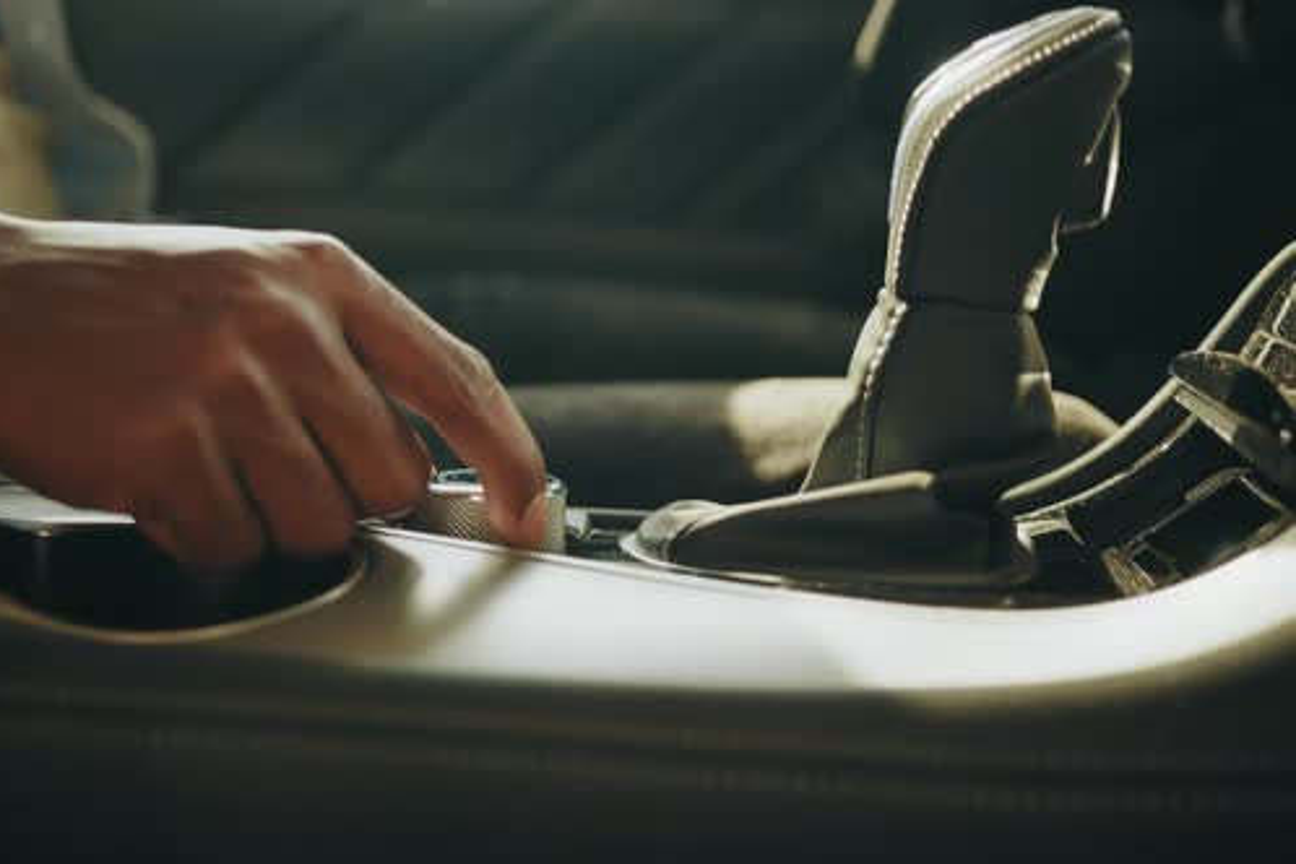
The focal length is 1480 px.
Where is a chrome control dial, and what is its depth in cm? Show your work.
Location: (472, 511)
Edges: (420, 506), (563, 519)
Size in the image = √((563 − 420)² + (519 − 506)²) = 144 px
True size ≈ 4.2 cm
Depth = focal length × true size / size in the image = 1480 × 4.2 / 144 = 43.2 cm
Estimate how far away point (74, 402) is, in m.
0.36
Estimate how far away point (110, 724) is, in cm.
33.8
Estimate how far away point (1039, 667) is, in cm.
33.9
